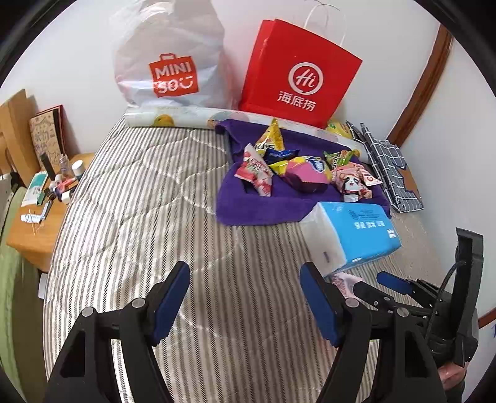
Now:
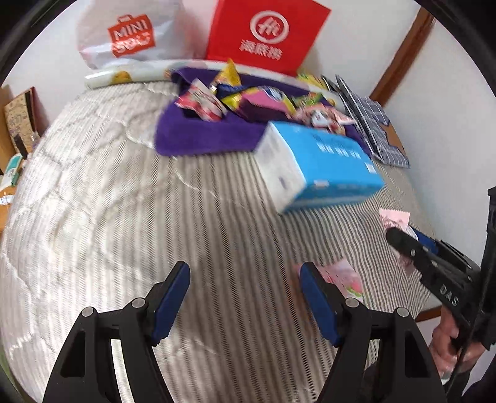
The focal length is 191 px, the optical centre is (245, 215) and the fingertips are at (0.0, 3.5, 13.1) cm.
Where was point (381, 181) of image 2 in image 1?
[398, 242]
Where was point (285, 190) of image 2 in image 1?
[328, 263]
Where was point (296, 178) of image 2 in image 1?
[338, 256]
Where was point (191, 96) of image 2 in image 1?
[248, 167]
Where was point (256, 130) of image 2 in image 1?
[304, 205]
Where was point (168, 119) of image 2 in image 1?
[229, 192]
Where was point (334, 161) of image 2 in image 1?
[365, 235]
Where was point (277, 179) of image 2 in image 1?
[322, 252]
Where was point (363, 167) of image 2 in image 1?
[385, 234]
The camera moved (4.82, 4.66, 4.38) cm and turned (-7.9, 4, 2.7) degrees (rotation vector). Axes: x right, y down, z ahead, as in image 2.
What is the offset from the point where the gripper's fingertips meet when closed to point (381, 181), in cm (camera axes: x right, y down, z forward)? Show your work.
Same point in image 1: (398, 242)
Lens distortion: too large to triangulate
Estimated depth ≈ 20.6 cm
Right of the camera ≈ 18.2 cm
Down from the camera ≈ -4.5 cm
From the fingertips = (right, down, depth) - fingertips = (18.2, -4.5, 20.6) - (0.0, 3.5, 13.1) = (18.2, -8.0, 7.5) cm
Between the fingers? no
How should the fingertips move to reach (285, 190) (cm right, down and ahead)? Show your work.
Same point in image 1: (328, 263)
Lens distortion: too large to triangulate
Estimated depth ≈ 17.8 cm
Right of the camera ≈ 3.9 cm
Down from the camera ≈ -2.4 cm
From the fingertips = (right, down, depth) - fingertips = (3.9, -2.4, 17.8) - (0.0, 3.5, 13.1) = (3.9, -5.9, 4.7) cm
Between the fingers? no
